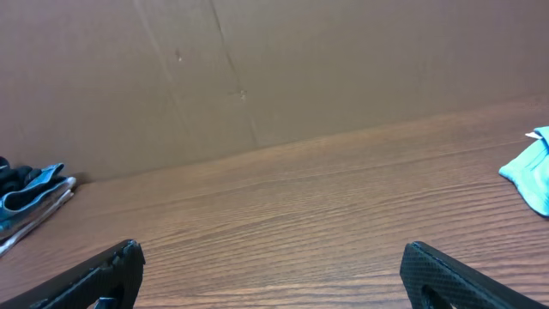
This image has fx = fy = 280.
Check: the fabric near (525, 171) lies to the left of the end effector? True or false? False.
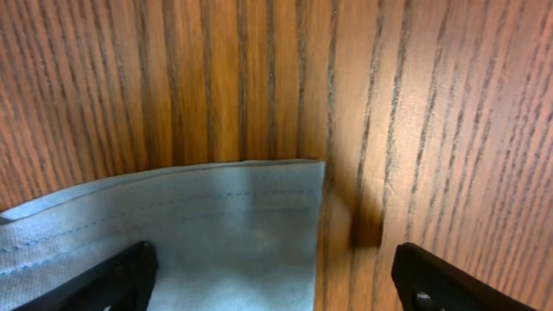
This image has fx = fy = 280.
Check: the fabric near (225, 216) lies to the left of the end effector? True or false? True.
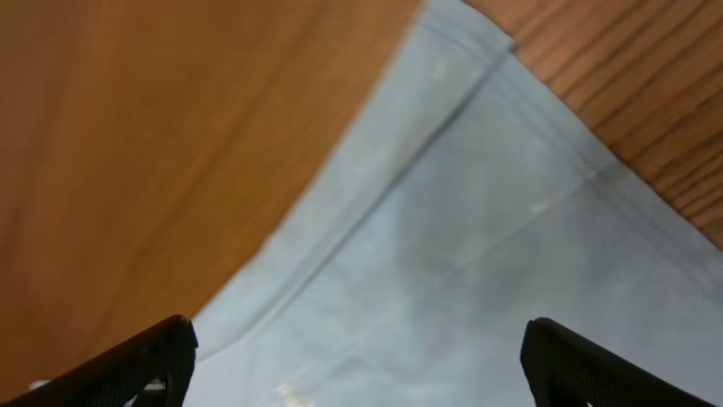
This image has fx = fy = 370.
Check: the fabric near (385, 299) lies to the left of the end effector? True or false? False.
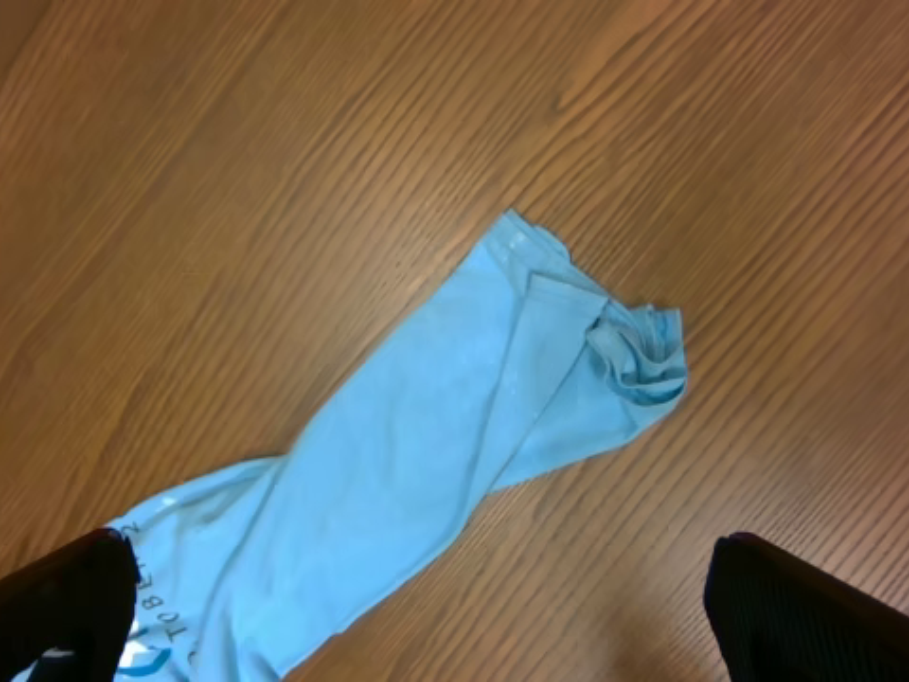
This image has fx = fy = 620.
Check: the fabric near (525, 376) lies to the left of the end effector? True or false? False.
